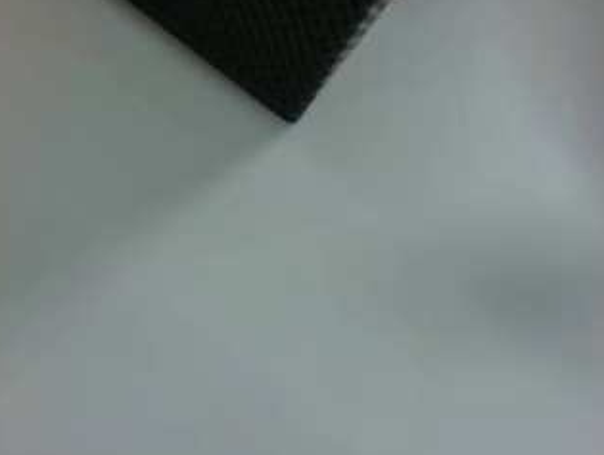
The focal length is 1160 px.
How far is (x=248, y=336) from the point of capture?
0.21 metres

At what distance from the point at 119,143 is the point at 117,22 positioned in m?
0.02

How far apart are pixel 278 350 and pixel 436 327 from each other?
0.03 meters

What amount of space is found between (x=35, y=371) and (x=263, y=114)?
6.5 centimetres

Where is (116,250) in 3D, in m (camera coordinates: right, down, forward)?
(-0.033, 0.004, 0.209)

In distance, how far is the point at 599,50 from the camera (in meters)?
0.24

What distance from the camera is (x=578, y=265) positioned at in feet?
0.75

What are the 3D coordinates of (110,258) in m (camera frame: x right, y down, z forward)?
(-0.034, 0.005, 0.208)

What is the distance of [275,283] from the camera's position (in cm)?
21.4

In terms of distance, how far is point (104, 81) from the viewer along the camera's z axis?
216 mm

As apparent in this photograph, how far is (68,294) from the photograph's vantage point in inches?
8.06

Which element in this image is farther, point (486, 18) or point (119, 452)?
point (486, 18)

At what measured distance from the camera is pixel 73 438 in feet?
0.65

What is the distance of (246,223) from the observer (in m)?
0.22

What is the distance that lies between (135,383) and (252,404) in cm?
2.1

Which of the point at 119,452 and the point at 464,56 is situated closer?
the point at 119,452

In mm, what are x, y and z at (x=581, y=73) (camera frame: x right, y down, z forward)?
(54, -30, 239)

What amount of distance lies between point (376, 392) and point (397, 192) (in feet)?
0.12

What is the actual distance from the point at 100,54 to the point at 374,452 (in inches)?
3.50

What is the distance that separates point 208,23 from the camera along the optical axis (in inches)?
8.21

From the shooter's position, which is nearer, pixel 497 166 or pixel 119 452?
pixel 119 452
